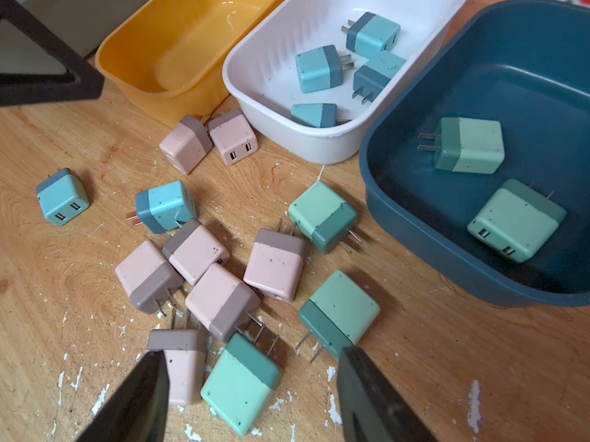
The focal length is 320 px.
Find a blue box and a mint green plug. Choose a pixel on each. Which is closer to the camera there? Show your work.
Blue box: at (60, 191), depth ≈ 34.0 cm
Mint green plug: at (520, 217), depth ≈ 22.8 cm
Comparison: 22.8 < 34.0
Closer: mint green plug
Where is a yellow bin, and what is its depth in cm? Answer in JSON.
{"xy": [160, 57], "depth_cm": 45.7}
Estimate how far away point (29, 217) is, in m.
0.37
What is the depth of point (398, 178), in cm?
29.2
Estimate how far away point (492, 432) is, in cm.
19.8
